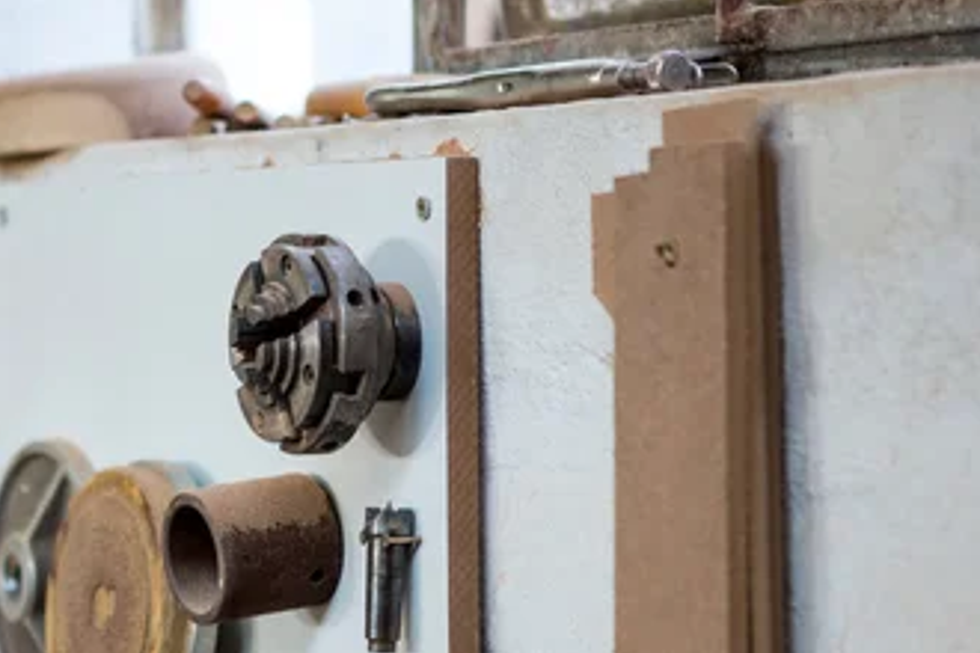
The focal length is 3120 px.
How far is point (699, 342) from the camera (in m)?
1.399
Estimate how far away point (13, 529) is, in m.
1.822
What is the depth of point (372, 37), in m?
1.958
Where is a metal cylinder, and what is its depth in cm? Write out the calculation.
Position in the image: (253, 547)
Endpoints: (164, 562), (343, 532)
Span in the image = sqrt((343 - 164)^2 + (562 - 532)^2) = 181 px
Real span ≈ 9.1 cm
Distance = focal length * real span / span in the image = 3120 * 9.1 / 181 = 156.9 cm
